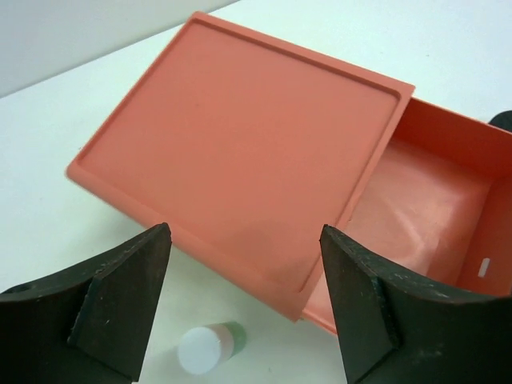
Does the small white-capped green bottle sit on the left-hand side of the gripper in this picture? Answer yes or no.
Yes.
